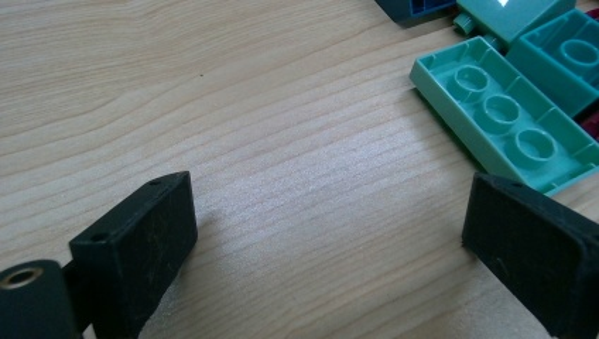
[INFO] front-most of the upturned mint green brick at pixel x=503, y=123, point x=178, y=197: Point x=178, y=197.
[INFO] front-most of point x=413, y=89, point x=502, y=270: Point x=502, y=270.
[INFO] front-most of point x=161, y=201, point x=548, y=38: Point x=161, y=201.
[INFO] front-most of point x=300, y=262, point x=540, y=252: Point x=540, y=252.
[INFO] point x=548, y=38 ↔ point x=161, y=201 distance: 5.7 in.
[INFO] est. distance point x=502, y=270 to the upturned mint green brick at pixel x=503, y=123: 2.1 in.
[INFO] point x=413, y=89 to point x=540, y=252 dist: 3.2 in.
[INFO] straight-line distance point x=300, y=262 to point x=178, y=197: 1.6 in.
